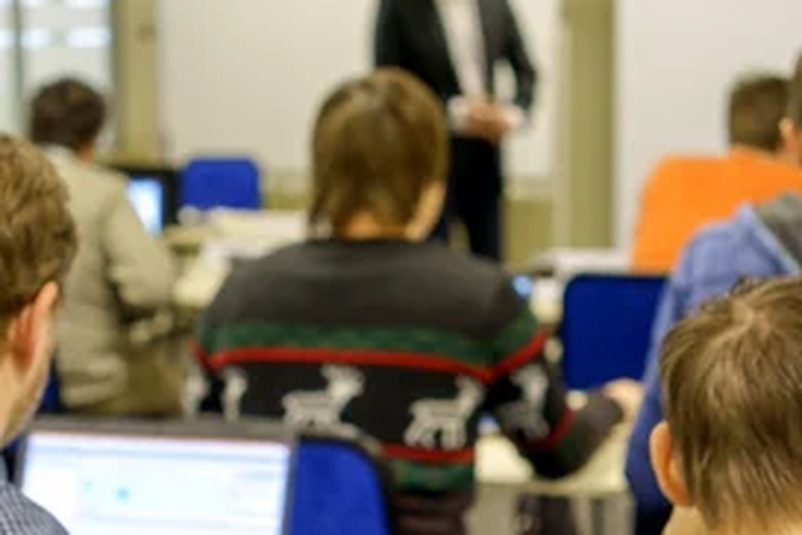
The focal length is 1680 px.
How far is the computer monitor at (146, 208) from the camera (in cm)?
558.2
